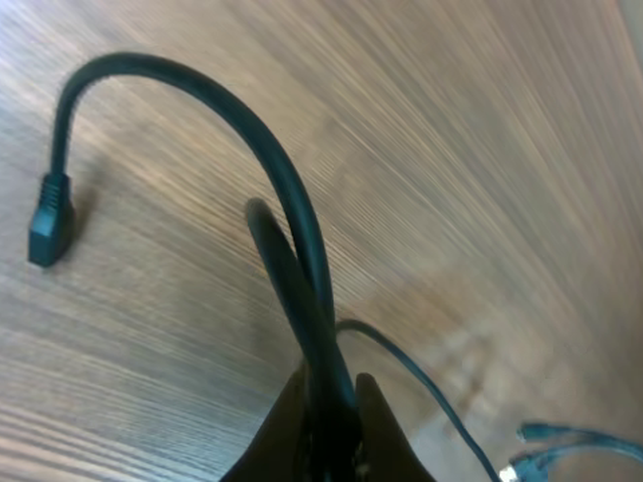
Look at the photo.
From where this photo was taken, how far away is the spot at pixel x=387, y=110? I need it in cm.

28.7 cm.

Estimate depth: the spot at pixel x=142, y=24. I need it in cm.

20.7 cm.

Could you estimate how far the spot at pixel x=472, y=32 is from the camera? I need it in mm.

311 mm.

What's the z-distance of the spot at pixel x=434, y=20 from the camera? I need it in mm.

292 mm.

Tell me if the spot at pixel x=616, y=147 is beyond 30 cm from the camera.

Yes.

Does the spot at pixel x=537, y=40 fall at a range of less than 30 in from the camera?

Yes.

